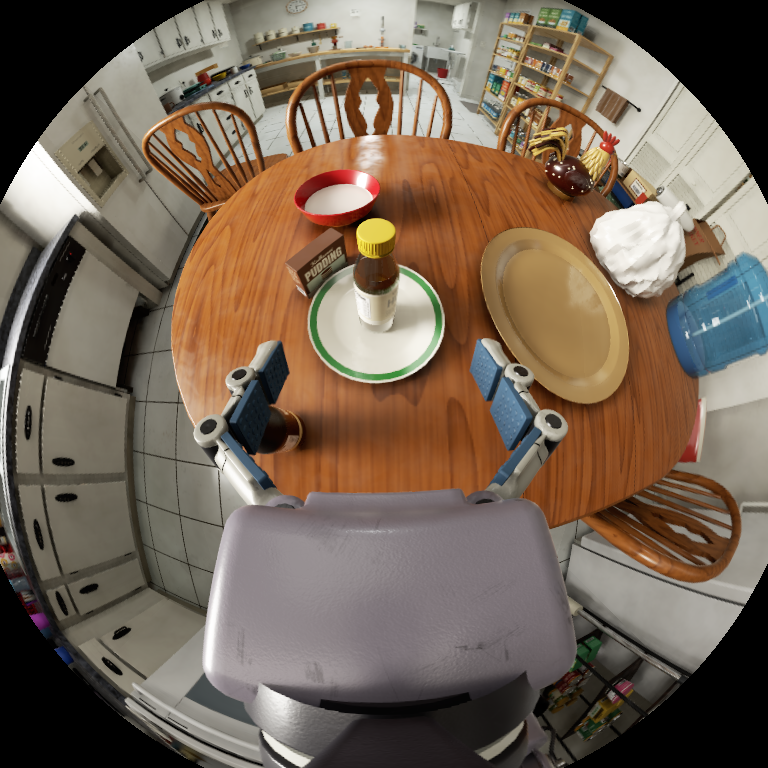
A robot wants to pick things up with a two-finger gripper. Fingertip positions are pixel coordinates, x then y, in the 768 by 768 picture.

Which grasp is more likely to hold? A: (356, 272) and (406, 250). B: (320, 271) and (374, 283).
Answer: A

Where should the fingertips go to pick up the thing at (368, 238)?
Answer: [[348, 254], [405, 254]]

